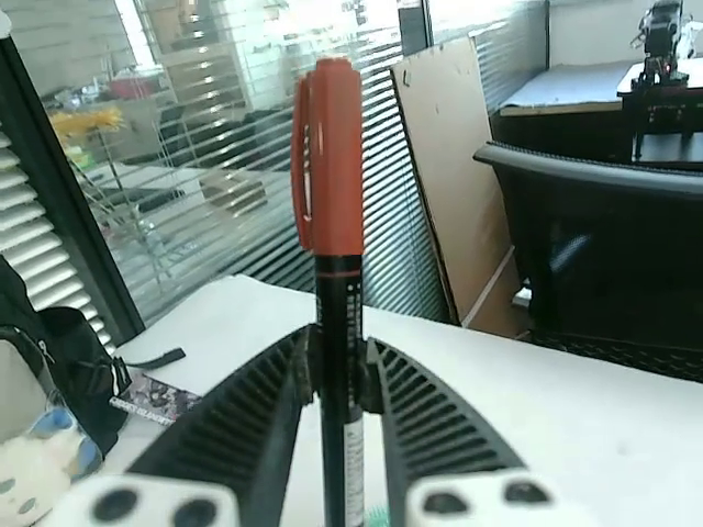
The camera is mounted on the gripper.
Give me the range from the camera to point (4, 63). Use centimetres. Answer in JSON. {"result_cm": 56.2}
Which is closer to the camera if you compare point (589, 324) and the pen at (331, 165)? Answer in JSON. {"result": "pen at (331, 165)"}
How far does the camera sit from point (557, 478)? Use centimetres. Answer in JSON. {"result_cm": 41.4}
Let me check the distance from the pen at (331, 165) to point (557, 478). Use centimetres. Answer in JSON. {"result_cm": 39.9}
Depth comparison between point (590, 304) and point (42, 474): which is farther? Answer in JSON. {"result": "point (590, 304)"}
Find the real distance, not the image one, between point (4, 63) and point (15, 470). Use centimetres. Answer in JSON. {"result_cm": 44.4}
